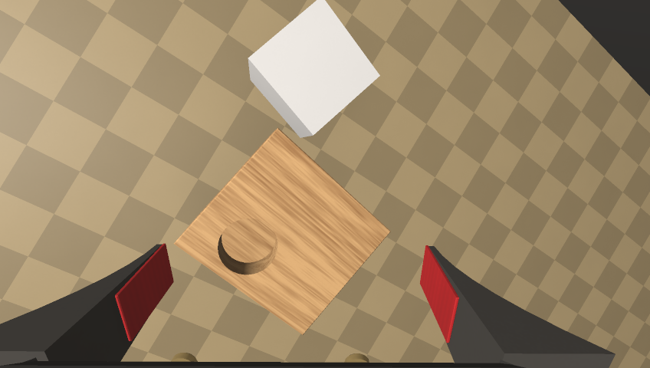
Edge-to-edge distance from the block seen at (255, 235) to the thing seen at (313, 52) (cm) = 1.0
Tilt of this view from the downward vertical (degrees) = 15
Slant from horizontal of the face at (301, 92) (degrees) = 0
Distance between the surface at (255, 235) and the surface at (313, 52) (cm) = 9.5
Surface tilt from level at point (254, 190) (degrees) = 0
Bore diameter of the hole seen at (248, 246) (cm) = 2.7
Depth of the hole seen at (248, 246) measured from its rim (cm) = 1.5
